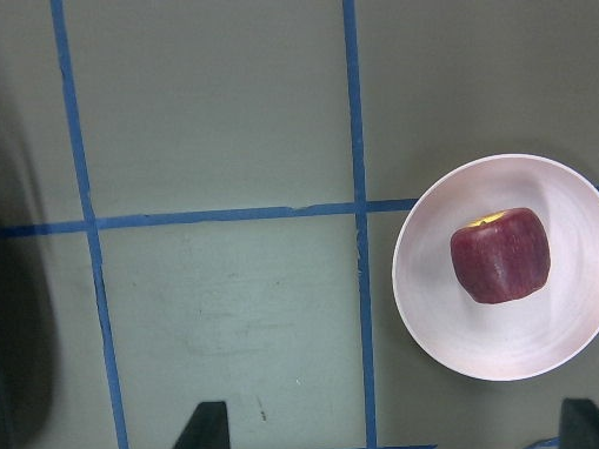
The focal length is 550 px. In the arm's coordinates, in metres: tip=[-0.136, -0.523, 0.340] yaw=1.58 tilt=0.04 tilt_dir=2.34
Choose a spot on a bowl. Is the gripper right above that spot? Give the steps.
Bowl: pixel (514, 340)
Where the gripper would land: (364, 255)
Gap right in the image ~ 0.136 m
Gap up in the image ~ -0.080 m
Image right, in the arm's axes = (cos(yaw), sin(yaw)) = (cos(1.58), sin(1.58)) = (-0.009, 1.000)
Image up, in the arm's axes = (-sin(yaw), cos(yaw)) = (-1.000, -0.009)
Move = gap right * image right + gap up * image up = 0.136 * (-0.009, 1.000) + (-0.080) * (-1.000, -0.009) = (0.079, 0.137) m
Goal = tip + move = (-0.136, -0.523) + (0.079, 0.137) = (-0.057, -0.386) m
Length of the move = sqrt(0.079**2 + 0.137**2) = 0.158 m
Lined up (within 0.02 m)? 0.158 >= 0.02, so no
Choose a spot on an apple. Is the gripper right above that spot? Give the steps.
Apple: pixel (499, 252)
Where the gripper would land: (364, 255)
Gap right in the image ~ 0.098 m
Gap up in the image ~ 0.011 m
Image right, in the arm's axes = (cos(yaw), sin(yaw)) = (cos(1.58), sin(1.58)) = (-0.009, 1.000)
Image up, in the arm's axes = (-sin(yaw), cos(yaw)) = (-1.000, -0.009)
Move = gap right * image right + gap up * image up = 0.098 * (-0.009, 1.000) + 0.011 * (-1.000, -0.009) = (-0.012, 0.098) m
Goal = tip + move = (-0.136, -0.523) + (-0.012, 0.098) = (-0.148, -0.425) m
Length of the move = sqrt((-0.012)**2 + 0.098**2) = 0.099 m
Lined up (within 0.02 m)? 0.099 >= 0.02, so no
